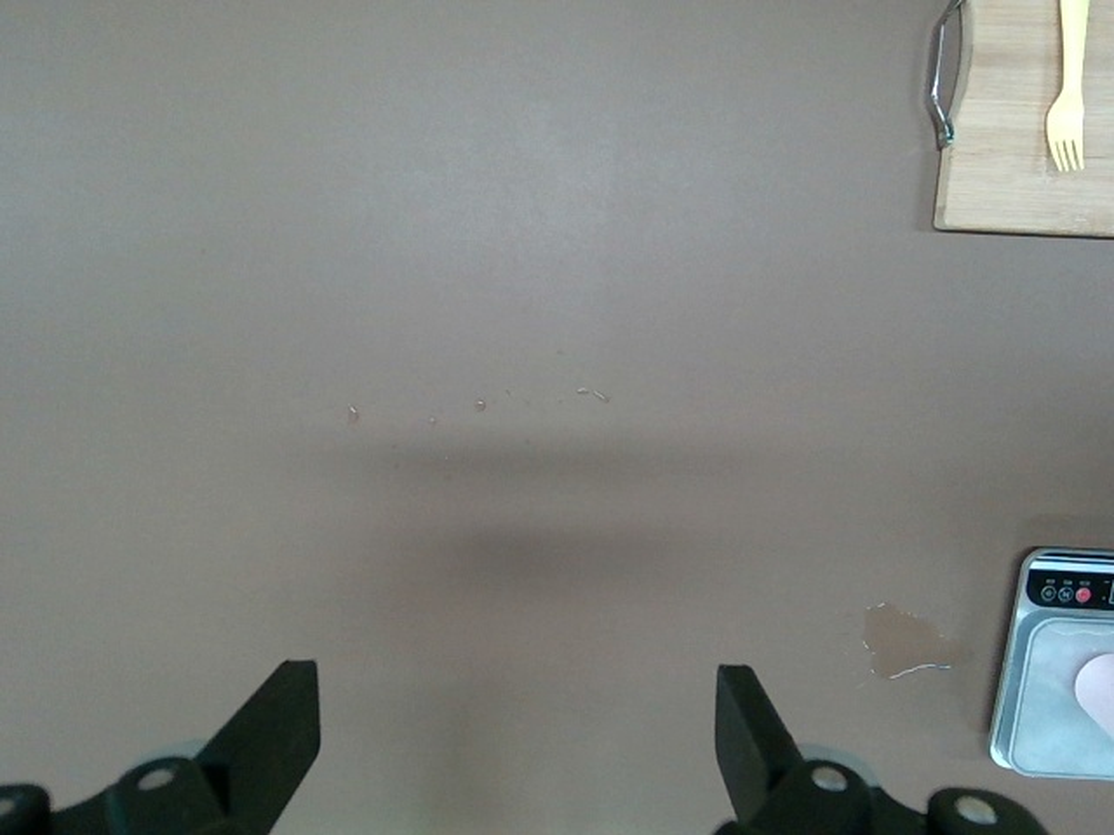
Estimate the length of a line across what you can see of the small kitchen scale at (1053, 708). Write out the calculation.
Actual size ≈ 19.8 cm
Edge pixels: (1052, 548), (1052, 776)
Size in pixels = 776 - 548 = 228 px
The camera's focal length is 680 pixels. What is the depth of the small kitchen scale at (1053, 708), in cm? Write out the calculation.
Distance from the camera = focal length · actual size / size in pixels = 680 · 19.8 / 228 = 59.1 cm
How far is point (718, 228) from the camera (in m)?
0.52
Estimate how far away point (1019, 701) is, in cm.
56.0
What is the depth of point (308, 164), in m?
0.51
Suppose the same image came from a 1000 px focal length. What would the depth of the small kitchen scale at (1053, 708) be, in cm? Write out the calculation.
Distance from the camera = focal length · actual size / size in pixels = 1000 · 19.8 / 228 = 86.8 cm
